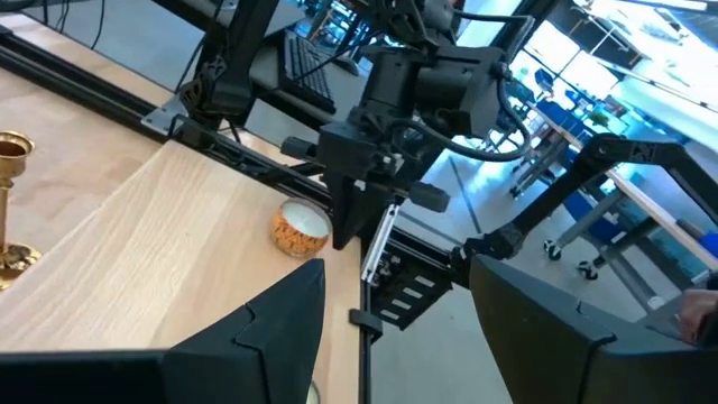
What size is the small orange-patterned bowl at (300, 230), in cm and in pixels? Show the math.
Physical size: about 6.2 cm
Edges: (284, 252), (315, 205)
Apparent size = sqrt((315 - 284)^2 + (252 - 205)^2) = 56 px
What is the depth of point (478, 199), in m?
4.051
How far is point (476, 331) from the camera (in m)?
2.191
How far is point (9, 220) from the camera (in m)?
0.396
